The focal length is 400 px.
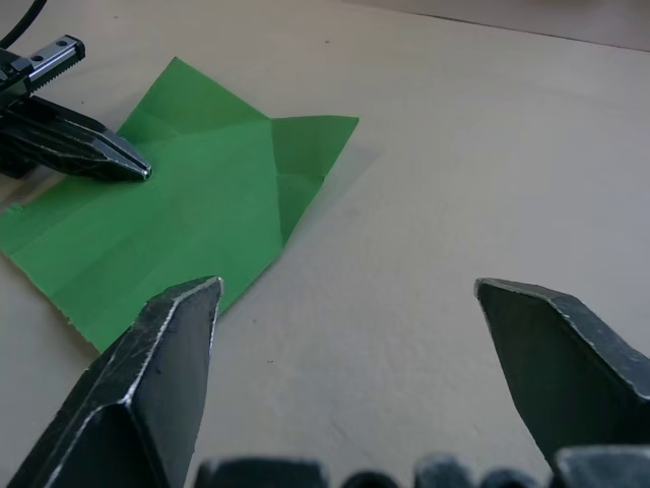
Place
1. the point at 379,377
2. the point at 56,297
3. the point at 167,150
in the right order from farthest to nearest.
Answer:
1. the point at 167,150
2. the point at 56,297
3. the point at 379,377

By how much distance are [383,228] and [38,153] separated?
180 mm

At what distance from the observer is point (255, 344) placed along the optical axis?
13.4cm

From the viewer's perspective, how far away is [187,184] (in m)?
0.20

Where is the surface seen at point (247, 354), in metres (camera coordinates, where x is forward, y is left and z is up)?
(0.131, 0.025, -0.038)

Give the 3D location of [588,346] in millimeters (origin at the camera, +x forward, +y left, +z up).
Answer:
(65, -44, -17)

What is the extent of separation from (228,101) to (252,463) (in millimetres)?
209

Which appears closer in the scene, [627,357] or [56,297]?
[627,357]

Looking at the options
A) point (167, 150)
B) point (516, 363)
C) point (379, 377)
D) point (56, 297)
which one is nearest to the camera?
point (516, 363)

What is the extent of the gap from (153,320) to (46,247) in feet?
0.49

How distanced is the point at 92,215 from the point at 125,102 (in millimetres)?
86

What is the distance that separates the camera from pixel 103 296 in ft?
0.53

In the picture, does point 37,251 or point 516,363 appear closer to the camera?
point 516,363

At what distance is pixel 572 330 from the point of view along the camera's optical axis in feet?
0.22

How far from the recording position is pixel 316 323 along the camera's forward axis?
13.7 cm

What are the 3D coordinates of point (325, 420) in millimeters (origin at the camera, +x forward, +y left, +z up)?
(114, 0, -52)

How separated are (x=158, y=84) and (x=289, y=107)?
0.08 metres

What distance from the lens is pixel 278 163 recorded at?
0.638 feet

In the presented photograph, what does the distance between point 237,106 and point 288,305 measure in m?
0.13

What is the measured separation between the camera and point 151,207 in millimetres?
191

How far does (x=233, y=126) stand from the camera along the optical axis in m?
0.21

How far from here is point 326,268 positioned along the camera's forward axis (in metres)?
0.15

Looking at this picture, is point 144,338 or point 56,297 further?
point 56,297
